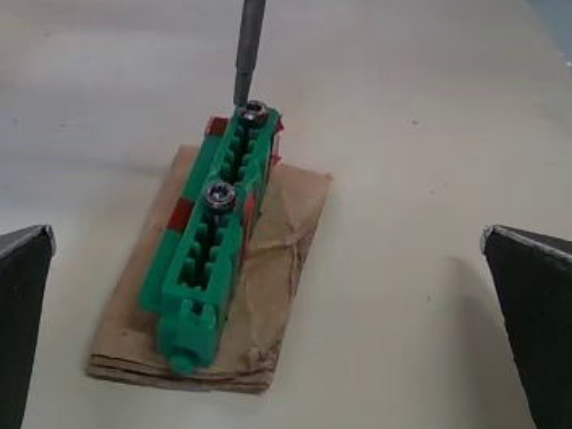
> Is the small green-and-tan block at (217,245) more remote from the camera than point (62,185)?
No
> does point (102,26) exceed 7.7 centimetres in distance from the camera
Yes
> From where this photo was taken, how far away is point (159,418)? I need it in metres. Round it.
Its depth is about 0.09 metres.
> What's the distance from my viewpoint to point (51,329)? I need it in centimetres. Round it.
It's roughly 10 centimetres from the lens.
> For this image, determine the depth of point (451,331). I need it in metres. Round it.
Roughly 0.11 metres.
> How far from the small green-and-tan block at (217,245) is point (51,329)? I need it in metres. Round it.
approx 0.03 metres
